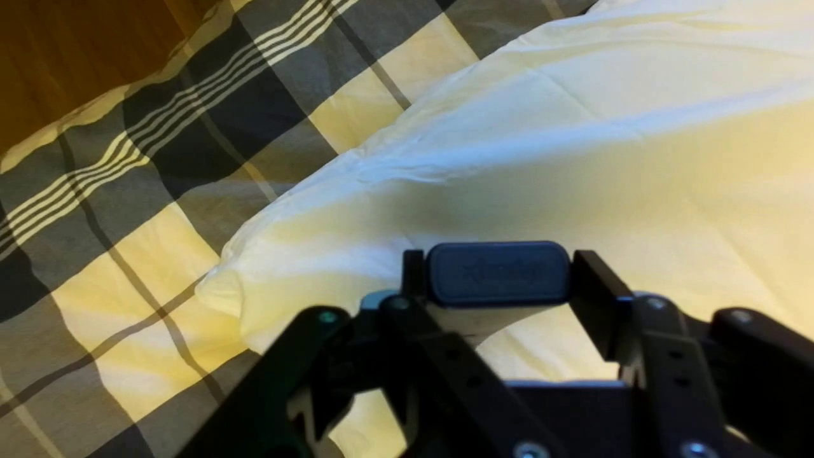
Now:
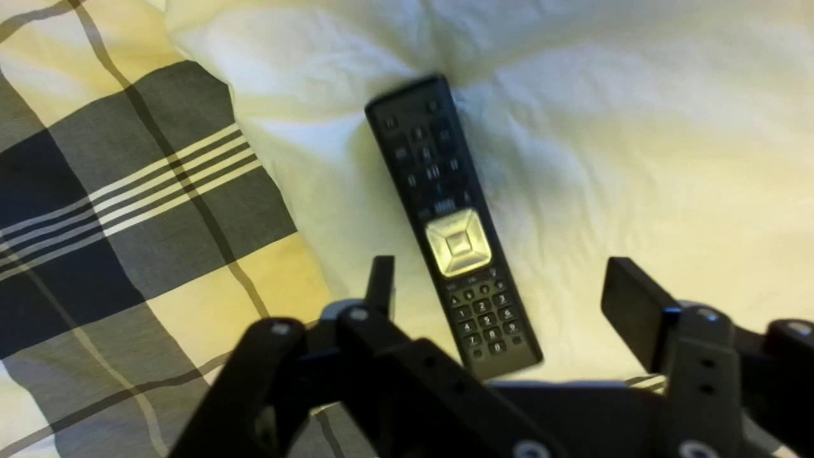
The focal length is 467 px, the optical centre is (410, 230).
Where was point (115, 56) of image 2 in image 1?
[195, 352]
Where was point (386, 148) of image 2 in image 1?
hidden
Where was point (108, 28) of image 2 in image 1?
[189, 331]
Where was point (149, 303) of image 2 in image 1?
out of view
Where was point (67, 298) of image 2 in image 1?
out of view
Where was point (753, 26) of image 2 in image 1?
[711, 277]
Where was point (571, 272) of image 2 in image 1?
out of view
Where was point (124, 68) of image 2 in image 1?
[203, 361]
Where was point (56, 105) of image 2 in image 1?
[144, 402]
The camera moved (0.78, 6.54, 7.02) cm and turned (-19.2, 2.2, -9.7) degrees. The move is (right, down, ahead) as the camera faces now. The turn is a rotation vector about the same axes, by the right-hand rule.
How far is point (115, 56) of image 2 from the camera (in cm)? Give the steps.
Match in image 1: (195, 352)
Lens distortion: small
Without the rotation = (195, 352) rotated by (19.2, -2.2, 9.7) degrees = (172, 155)
Shift in y = 155 - 56 = 99 px
Pixels from centre = 155 - 230 = -75 px
Depth = (focal length × move down - pixels from centre × move ahead) / shift = (467 × 6.54 - (-75) × 7.02) / 99 = (3054.18 - (-526.5)) / 99 = 3580.68 / 99 = 36.2 cm
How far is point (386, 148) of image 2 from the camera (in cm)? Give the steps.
Match in image 1: hidden, so can't triangulate
Depth by eye ≈ 27.5 cm
